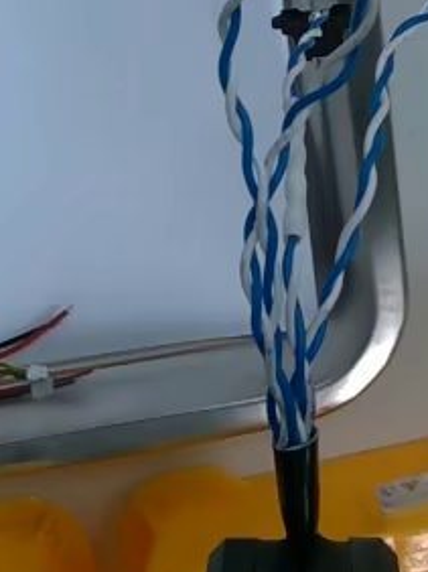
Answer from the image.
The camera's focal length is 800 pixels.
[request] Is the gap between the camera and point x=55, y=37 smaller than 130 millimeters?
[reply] No
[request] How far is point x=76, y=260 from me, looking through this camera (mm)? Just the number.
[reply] 267
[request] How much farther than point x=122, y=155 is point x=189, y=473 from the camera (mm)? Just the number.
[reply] 39
